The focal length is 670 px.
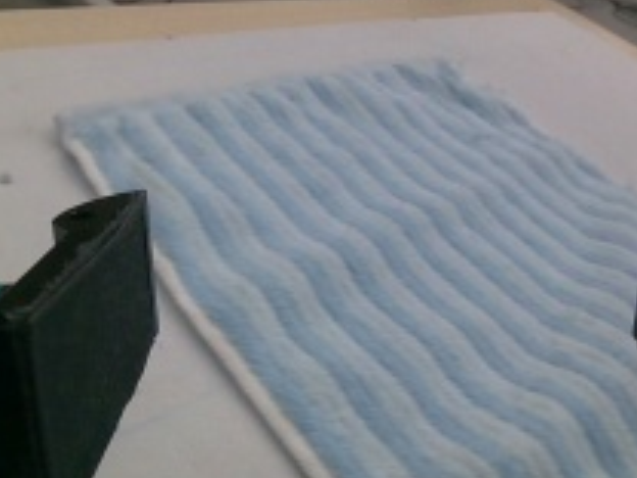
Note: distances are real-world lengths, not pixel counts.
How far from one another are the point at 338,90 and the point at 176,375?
20.9 cm

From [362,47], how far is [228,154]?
0.551 feet

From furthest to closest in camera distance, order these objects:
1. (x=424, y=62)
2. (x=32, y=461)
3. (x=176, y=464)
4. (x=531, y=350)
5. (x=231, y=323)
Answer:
(x=424, y=62) > (x=531, y=350) > (x=231, y=323) > (x=176, y=464) > (x=32, y=461)

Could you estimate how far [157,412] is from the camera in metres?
0.192

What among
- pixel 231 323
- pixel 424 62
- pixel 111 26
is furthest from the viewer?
pixel 424 62

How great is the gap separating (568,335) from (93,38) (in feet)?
0.900

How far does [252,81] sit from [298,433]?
209 mm

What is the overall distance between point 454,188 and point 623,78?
27.9 centimetres

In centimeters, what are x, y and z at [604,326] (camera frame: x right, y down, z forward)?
(11.7, 3.5, 27.1)

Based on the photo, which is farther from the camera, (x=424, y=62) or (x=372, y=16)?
(x=372, y=16)

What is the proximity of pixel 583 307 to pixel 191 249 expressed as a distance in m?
0.162

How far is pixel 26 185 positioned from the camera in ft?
0.811

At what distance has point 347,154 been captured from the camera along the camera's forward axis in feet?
1.051

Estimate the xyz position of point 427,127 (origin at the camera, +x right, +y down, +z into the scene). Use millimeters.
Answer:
(60, -62, 364)

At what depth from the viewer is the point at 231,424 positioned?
195 mm

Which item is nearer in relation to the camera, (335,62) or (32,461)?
(32,461)

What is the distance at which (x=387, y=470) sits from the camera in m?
0.197

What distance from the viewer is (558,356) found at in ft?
0.820

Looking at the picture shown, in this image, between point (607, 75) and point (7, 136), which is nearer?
point (7, 136)

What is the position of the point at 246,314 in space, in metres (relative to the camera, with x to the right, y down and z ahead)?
(-0.024, 0.025, 0.227)

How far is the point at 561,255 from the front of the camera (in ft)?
0.994

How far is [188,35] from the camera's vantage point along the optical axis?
1.234 feet

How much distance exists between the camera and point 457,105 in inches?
15.57
